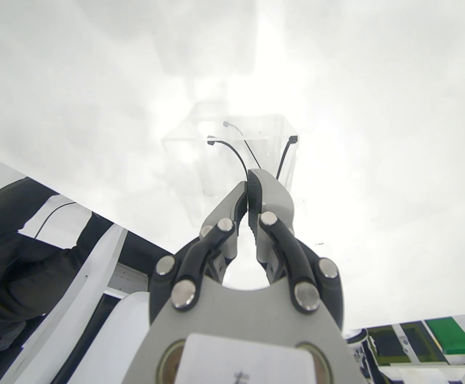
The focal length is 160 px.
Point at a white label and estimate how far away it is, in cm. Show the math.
Pixel: (210, 359)
Edges: (181, 358), (312, 358)
Span in pixels = 312 - 181 = 131 px
Real span ≈ 3.6 cm
Distance from the camera = focal length · real span / span in pixels = 160 · 3.6 / 131 = 4.4 cm
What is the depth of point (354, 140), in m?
0.151
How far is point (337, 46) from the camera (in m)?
0.112
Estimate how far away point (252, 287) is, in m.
0.345
